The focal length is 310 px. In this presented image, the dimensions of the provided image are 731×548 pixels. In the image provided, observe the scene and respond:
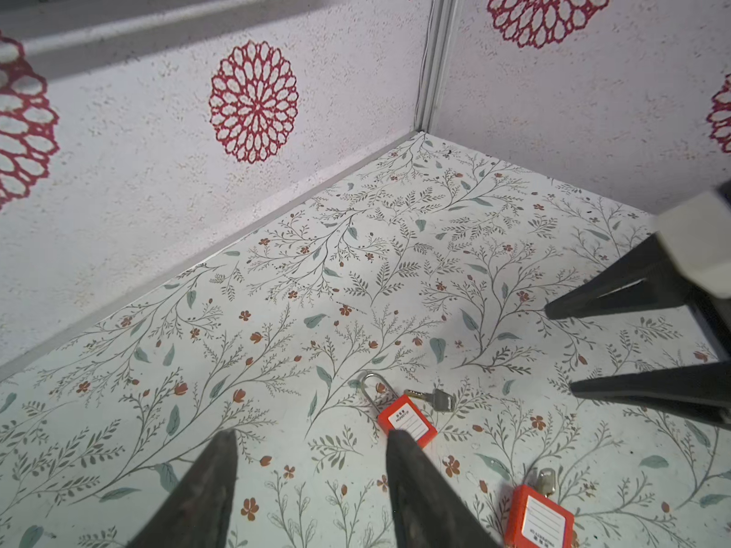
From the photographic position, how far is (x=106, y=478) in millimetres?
273

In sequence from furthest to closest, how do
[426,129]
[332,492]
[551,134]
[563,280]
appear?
[426,129] > [551,134] > [563,280] > [332,492]

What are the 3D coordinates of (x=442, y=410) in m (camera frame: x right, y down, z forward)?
(0.079, 0.138, 0.354)

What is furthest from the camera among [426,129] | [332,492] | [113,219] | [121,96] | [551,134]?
[426,129]

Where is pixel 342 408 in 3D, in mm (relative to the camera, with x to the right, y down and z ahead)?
(-29, 140, 345)

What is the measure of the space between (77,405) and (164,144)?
336mm

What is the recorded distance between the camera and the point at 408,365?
38.6 cm

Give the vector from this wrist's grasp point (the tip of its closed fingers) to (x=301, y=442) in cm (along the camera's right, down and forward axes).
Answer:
(-5.1, 11.6, 22.5)

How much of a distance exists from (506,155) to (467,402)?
585 mm

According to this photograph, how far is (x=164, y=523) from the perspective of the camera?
0.056 meters

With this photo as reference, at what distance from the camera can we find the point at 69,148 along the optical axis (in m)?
0.310

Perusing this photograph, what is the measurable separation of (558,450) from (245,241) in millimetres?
483

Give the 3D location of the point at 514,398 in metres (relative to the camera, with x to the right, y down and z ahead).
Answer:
(0.157, 0.127, 0.372)

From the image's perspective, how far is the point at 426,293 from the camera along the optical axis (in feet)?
1.509

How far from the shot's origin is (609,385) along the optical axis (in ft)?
0.694

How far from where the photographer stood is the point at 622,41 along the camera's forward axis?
0.564 meters

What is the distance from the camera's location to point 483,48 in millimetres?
680

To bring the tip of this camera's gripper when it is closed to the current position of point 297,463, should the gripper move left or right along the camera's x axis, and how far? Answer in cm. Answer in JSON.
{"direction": "left", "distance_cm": 5.2}

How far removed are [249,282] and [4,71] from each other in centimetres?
34.1

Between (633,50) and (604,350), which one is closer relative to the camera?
(604,350)

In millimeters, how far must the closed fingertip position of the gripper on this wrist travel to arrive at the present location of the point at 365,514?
249

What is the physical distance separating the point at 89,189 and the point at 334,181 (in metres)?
0.421

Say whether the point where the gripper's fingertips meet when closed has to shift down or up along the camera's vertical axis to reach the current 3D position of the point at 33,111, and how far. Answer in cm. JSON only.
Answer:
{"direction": "up", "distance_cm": 21.7}

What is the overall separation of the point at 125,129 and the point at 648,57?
2.537 feet

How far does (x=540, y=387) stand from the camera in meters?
0.384

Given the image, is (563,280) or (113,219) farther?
(563,280)

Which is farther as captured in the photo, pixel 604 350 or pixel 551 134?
pixel 551 134
